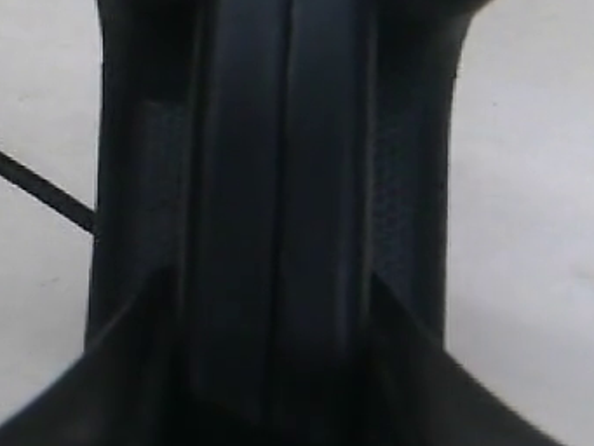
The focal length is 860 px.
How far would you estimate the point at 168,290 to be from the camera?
10.8cm

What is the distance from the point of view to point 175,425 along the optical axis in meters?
0.102

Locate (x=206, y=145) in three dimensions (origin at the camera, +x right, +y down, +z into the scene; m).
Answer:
(-0.011, -0.010, 0.106)

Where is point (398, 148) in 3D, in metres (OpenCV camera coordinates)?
(0.016, -0.012, 0.141)

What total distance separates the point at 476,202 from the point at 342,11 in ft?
0.743

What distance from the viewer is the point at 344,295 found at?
10.6 cm

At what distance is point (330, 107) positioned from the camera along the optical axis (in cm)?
10.7

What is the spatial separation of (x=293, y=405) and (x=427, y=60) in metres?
0.061

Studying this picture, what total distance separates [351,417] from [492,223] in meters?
0.234

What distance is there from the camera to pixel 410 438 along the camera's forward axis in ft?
0.258

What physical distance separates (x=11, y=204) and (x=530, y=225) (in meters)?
0.197

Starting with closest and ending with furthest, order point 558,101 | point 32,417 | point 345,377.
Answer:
point 32,417, point 345,377, point 558,101

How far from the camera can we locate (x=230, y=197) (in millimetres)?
105

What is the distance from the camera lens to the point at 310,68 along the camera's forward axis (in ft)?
0.350

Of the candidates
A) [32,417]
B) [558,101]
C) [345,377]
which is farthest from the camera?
[558,101]

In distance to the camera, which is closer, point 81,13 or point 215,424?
point 215,424

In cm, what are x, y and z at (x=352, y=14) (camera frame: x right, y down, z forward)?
(0.7, -2.6, 10.8)

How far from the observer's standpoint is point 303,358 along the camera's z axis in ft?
0.347

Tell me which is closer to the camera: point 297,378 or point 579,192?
point 297,378

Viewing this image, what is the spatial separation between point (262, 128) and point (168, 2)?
0.028 metres

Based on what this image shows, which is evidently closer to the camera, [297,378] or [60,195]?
[297,378]

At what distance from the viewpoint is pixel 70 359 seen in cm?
33.4

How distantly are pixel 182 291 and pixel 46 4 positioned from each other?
9.94 inches
